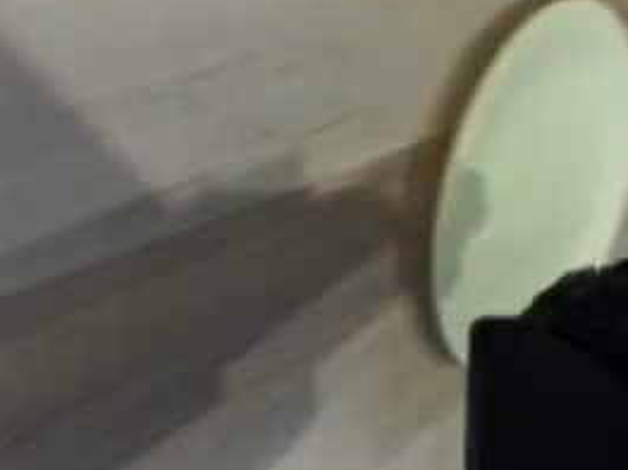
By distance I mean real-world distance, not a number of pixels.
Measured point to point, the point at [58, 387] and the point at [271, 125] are 61 millimeters apart.
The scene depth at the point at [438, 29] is 203 millimeters.
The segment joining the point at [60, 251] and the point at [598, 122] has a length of 183 millimeters.
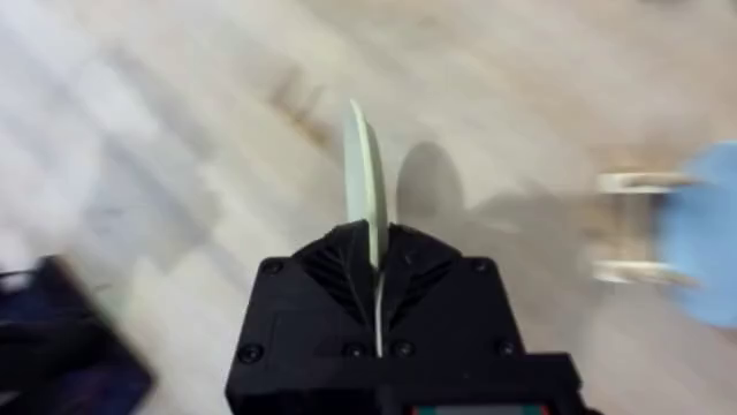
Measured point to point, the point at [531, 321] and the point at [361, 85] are 255 millimeters apart.
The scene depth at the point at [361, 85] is 391 millimeters.
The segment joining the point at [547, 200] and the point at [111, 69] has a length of 477 millimeters.
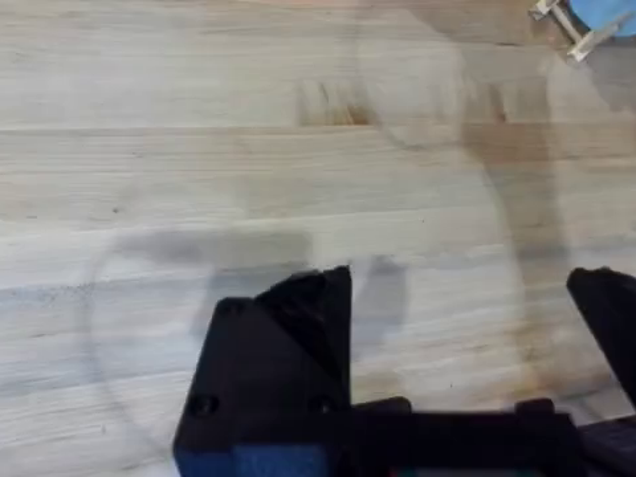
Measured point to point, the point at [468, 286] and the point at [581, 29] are 334 millimeters apart.
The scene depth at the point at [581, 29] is 551 millimeters.
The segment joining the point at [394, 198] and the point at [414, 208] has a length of 25 millimeters.
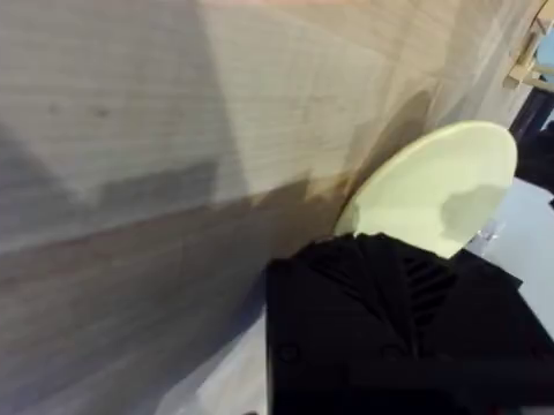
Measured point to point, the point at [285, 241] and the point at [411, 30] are 90 millimeters apart.
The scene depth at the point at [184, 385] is 144 millimeters.
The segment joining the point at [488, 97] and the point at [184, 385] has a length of 410 millimeters.
